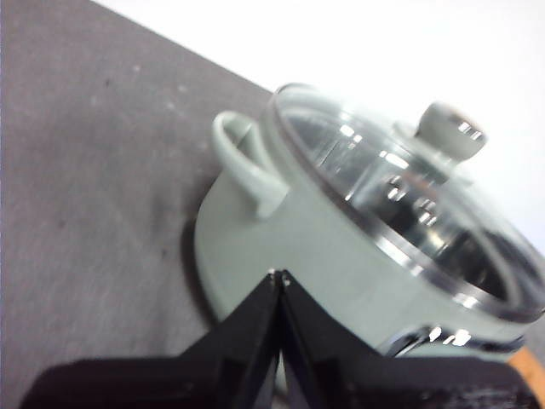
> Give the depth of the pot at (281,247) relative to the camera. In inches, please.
8.8 in
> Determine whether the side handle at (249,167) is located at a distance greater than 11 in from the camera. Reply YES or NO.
NO
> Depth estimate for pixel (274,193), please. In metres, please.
0.215 m
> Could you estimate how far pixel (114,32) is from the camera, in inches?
22.8 in
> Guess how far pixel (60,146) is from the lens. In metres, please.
0.326 m
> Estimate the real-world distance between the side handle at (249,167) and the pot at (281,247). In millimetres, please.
51 mm
